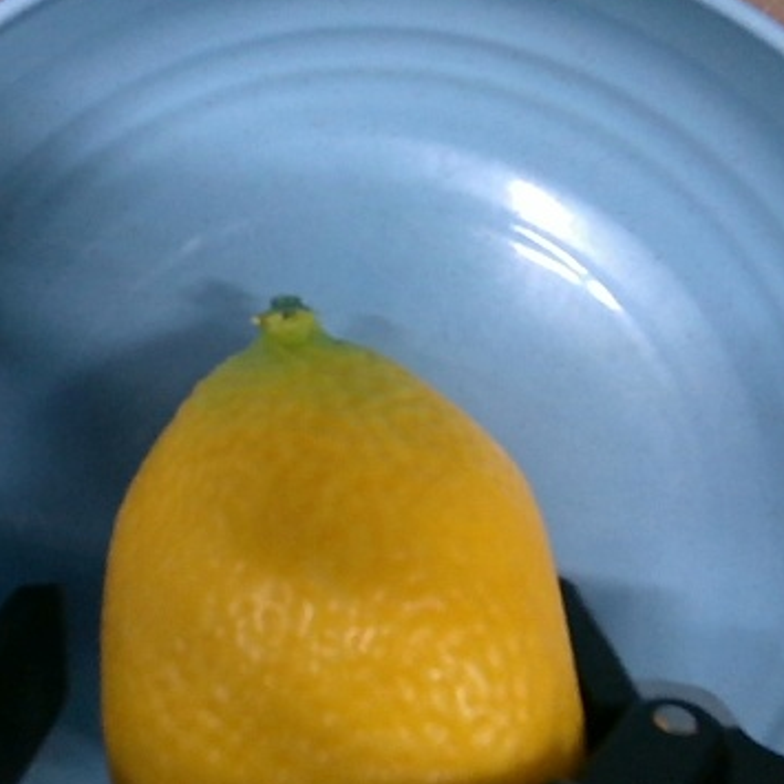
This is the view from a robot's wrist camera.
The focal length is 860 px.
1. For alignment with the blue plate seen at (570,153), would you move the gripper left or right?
right
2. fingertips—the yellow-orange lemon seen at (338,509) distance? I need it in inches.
3.3 in
